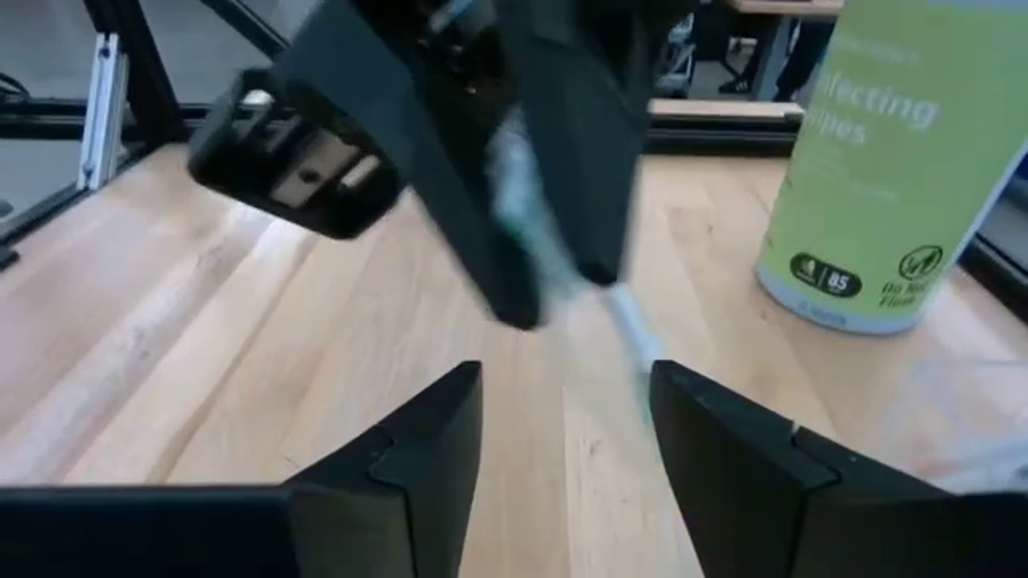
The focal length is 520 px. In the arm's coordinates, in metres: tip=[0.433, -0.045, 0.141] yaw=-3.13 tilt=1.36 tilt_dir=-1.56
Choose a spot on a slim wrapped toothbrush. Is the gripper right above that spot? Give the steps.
Slim wrapped toothbrush: pixel (553, 264)
Where the gripper would land: (566, 379)
Error right in the picture ~ -0.004 m
Error up in the picture ~ -0.008 m, after correcting for the viewing angle (in raw pixels, the point is above the landing spot)
Picture right, in the arm's axes = (cos(yaw), sin(yaw)) = (cos(-3.13), sin(-3.13)) = (-1.000, -0.012)
Picture up, in the arm's axes = (-sin(yaw), cos(yaw)) = (0.012, -1.000)
Move = error right * picture right + error up * picture up = -0.004 * (-1.000, -0.012) + (-0.008) * (0.012, -1.000) = (0.004, 0.008) m
New position = tip + move = (0.433, -0.045) + (0.004, 0.008) = (0.437, -0.037) m
Length of the move = sqrt(0.004**2 + 0.008**2) = 0.009 m
Lined up (within 0.02 m)? 0.009 < 0.02, so yes
